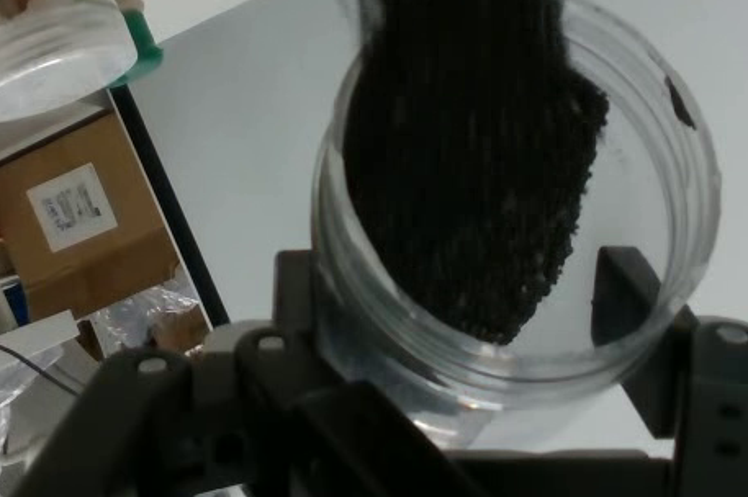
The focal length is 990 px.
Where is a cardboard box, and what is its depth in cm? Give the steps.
Location: (72, 208)
Edges: (45, 146), (112, 301)
Size in the image = sqrt((112 - 45)**2 + (301 - 146)**2) = 169 px
Real size ~ 23.6 cm
Distance = focal length * real size / size in the image = 990 * 23.6 / 169 = 138.2 cm
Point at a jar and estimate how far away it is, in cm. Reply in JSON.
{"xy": [22, 18], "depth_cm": 33.1}
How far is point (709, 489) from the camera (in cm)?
10.3
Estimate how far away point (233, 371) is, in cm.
14.5
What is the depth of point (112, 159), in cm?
135.7
